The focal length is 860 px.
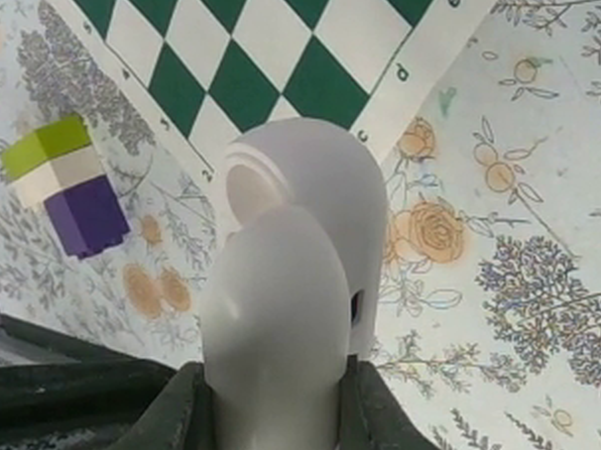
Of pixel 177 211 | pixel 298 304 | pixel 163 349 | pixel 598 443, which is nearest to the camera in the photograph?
pixel 298 304

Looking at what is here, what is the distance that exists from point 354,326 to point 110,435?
0.05m

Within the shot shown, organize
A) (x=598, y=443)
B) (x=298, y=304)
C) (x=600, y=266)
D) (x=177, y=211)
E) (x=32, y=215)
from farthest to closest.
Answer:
(x=32, y=215)
(x=177, y=211)
(x=598, y=443)
(x=600, y=266)
(x=298, y=304)

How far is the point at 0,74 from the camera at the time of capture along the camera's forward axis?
1.892 feet

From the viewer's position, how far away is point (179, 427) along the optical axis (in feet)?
0.35

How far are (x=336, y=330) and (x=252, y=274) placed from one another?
16 millimetres

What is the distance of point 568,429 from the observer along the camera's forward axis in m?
0.34

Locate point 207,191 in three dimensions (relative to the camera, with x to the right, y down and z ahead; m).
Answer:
(-0.050, -0.017, 0.455)

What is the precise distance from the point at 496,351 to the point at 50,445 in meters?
0.25

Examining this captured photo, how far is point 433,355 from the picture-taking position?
1.252 feet

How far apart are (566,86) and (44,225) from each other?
430 mm

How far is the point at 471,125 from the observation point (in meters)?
0.32

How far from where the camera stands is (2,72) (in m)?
0.57

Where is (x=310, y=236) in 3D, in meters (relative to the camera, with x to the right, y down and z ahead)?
(0.001, 0.002, 0.123)

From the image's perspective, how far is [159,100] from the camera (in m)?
0.46

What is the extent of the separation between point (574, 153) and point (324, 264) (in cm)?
19.8

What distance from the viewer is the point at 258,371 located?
0.12 metres

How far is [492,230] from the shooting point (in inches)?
13.14

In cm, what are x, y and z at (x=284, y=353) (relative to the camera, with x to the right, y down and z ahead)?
(-0.2, 1.9, 12.2)

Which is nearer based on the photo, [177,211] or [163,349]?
[177,211]

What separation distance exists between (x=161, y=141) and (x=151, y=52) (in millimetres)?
51

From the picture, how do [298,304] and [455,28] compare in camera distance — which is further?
[455,28]

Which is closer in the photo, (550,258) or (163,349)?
(550,258)
